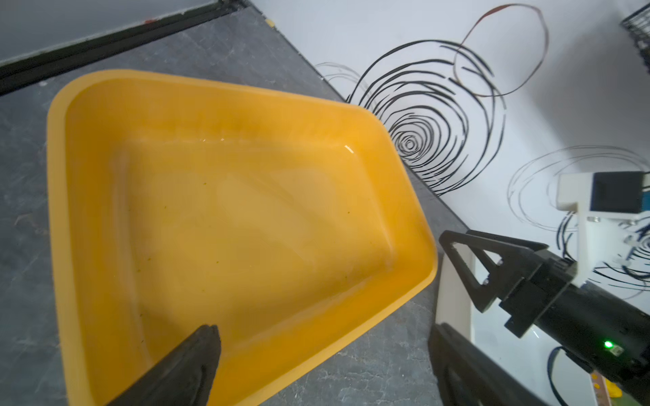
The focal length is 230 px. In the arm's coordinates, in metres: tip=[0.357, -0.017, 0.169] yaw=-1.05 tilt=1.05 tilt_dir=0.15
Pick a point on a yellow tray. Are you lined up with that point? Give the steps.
Yellow tray: pixel (235, 212)
Going straight down, the gripper lands at: (232, 331)
Error right in the picture ≈ -0.017 m
Error up in the picture ≈ 0.111 m
Picture right, in the arm's axes = (cos(yaw), sin(yaw)) = (cos(-1.05), sin(-1.05)) = (0.498, -0.867)
Picture up, in the arm's axes = (-sin(yaw), cos(yaw)) = (0.867, 0.498)
Move = error right * picture right + error up * picture up = -0.017 * (0.498, -0.867) + 0.111 * (0.867, 0.498) = (0.088, 0.070) m
New position = tip + move = (0.357, -0.017) + (0.088, 0.070) = (0.445, 0.053) m
Distance to move = sqrt(0.088^2 + 0.070^2) = 0.112 m
Lined up (within 0.02 m)? 0.112 >= 0.02, so no
